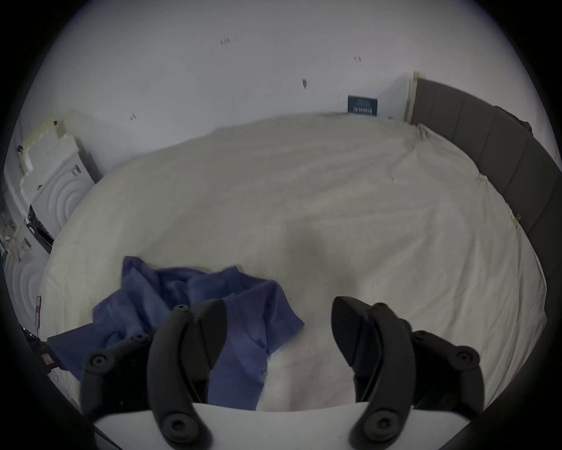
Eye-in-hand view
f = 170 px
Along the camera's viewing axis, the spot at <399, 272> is 18 cm out.
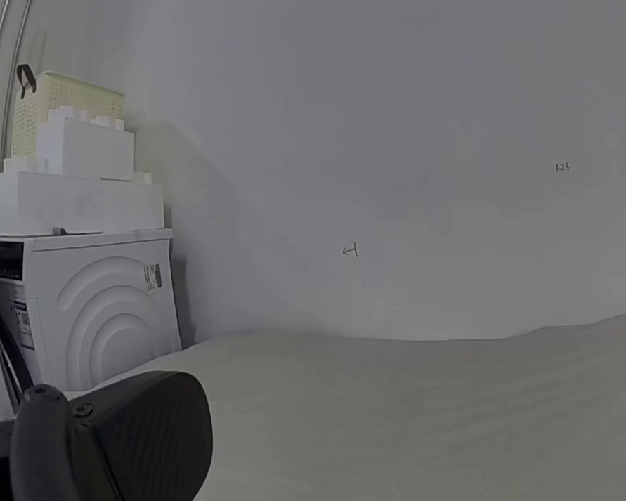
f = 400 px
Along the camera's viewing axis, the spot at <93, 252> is 101 cm out.
